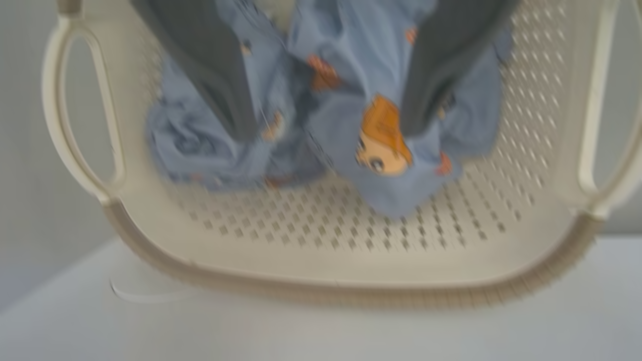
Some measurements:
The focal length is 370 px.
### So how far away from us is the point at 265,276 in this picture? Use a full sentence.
In camera coordinates, the point at 265,276 has a depth of 23.8 centimetres.

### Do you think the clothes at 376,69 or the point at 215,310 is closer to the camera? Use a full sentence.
The clothes at 376,69 and the point at 215,310 differ in depth, and the closer of them is the clothes at 376,69.

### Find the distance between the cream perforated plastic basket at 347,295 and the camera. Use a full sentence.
Relative to the camera, the cream perforated plastic basket at 347,295 sits at a depth of 22.7 centimetres.

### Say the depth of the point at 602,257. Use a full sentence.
The distance between the lens and the point at 602,257 is 24.9 centimetres.

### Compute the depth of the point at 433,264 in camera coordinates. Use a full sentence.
The point at 433,264 has a depth from the camera of 22.8 centimetres.

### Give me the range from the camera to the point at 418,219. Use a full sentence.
In this image, the depth of the point at 418,219 is roughly 27.8 centimetres.

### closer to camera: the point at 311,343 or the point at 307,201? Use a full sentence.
The point at 311,343 and the point at 307,201 differ in depth, and the closer of them is the point at 311,343.

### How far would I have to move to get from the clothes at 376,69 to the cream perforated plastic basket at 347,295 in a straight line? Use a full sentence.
The 3D distance between the clothes at 376,69 and the cream perforated plastic basket at 347,295 comes to 13.6 centimetres.

